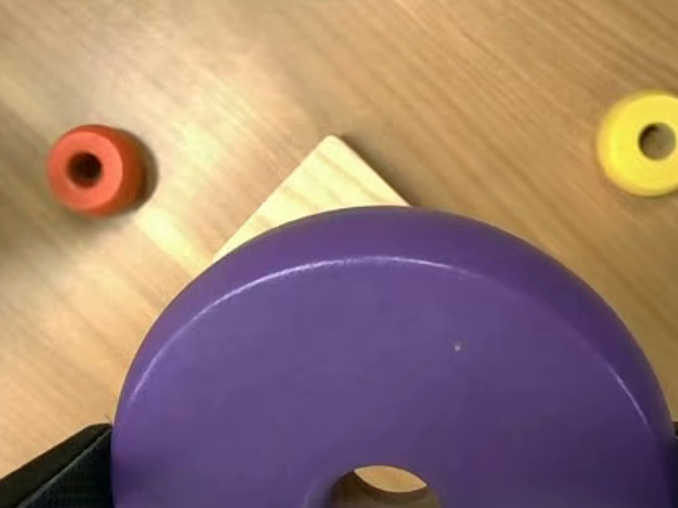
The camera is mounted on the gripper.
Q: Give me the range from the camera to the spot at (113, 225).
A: 32.7 cm
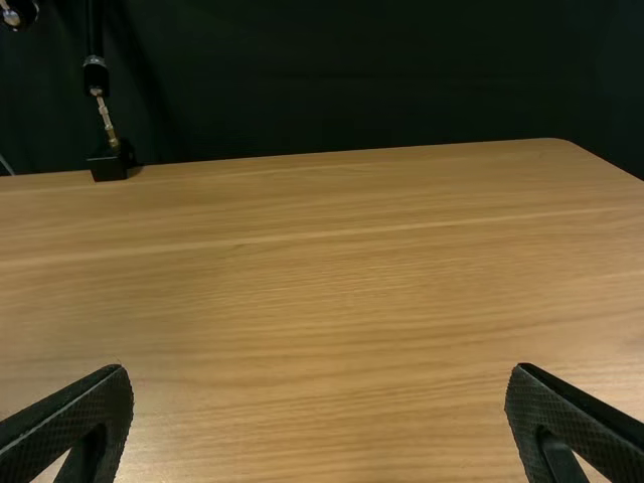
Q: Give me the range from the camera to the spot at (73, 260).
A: 39.5 cm
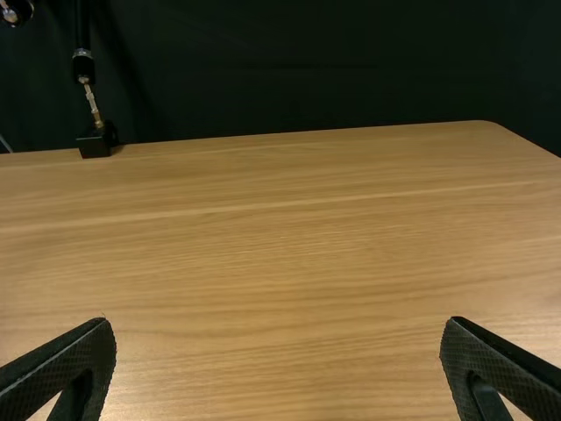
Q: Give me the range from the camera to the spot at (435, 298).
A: 28.8 cm
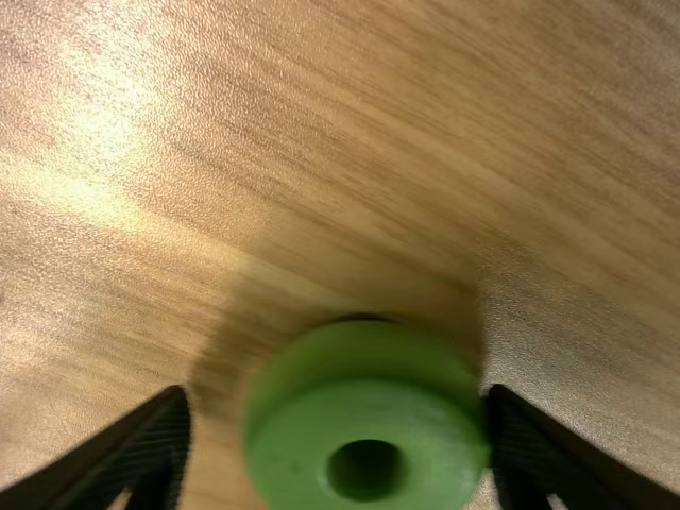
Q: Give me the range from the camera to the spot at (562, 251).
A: 8.3 cm
